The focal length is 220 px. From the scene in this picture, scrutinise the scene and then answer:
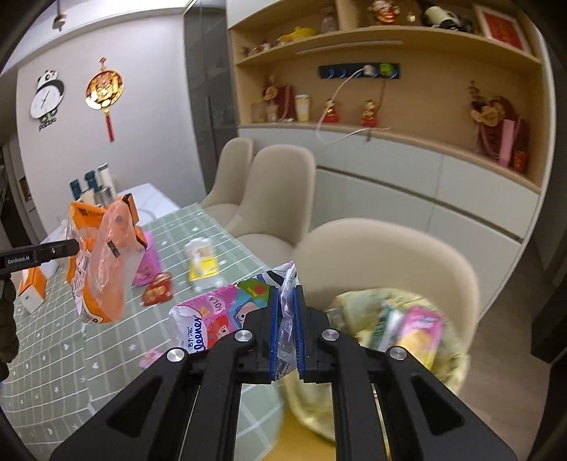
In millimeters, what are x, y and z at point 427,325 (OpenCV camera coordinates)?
(210, 127, 252)

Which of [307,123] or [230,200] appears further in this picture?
[230,200]

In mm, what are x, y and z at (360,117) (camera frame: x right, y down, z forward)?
(409, -643, 990)

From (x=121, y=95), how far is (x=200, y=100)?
2.543 ft

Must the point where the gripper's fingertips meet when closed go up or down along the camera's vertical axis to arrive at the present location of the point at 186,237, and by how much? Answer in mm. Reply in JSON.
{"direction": "up", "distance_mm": 40}

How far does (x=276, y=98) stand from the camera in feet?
4.212

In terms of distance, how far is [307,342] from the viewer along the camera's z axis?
0.078 m

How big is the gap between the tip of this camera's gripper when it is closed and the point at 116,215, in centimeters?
14.5

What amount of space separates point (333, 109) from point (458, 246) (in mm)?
937

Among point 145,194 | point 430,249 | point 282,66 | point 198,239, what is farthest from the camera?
point 282,66

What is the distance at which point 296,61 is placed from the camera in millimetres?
1060

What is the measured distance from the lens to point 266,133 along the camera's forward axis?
1176 mm

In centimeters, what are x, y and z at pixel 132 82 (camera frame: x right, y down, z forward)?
(-136.2, -140.0, 121.7)

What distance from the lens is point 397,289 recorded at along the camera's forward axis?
0.326m

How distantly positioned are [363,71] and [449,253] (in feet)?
3.224

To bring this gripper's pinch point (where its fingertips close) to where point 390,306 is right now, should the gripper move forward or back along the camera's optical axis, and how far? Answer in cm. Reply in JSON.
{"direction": "forward", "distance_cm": 15.7}

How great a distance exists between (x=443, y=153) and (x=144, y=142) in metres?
2.194

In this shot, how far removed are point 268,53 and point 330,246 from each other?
3.899 feet

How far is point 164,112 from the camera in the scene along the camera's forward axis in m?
1.590

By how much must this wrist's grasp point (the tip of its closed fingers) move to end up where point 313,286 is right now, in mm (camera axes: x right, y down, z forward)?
(51, 49, 253)

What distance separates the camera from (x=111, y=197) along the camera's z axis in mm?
871

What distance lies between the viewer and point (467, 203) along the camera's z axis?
0.565 m

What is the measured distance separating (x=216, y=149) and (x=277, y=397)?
184.3cm

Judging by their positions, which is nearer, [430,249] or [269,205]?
[430,249]

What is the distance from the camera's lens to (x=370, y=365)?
67 millimetres

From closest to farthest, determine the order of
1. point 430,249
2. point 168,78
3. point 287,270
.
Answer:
point 287,270 → point 430,249 → point 168,78

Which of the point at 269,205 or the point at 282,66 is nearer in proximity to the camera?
the point at 269,205
